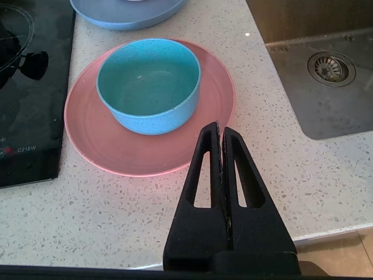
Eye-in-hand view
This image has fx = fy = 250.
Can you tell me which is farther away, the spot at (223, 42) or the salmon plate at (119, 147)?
It's the spot at (223, 42).
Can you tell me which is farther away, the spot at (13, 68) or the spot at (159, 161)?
It's the spot at (13, 68).
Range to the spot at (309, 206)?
Roughly 9 inches from the viewpoint.
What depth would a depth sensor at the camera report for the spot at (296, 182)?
I'd estimate 9 inches.
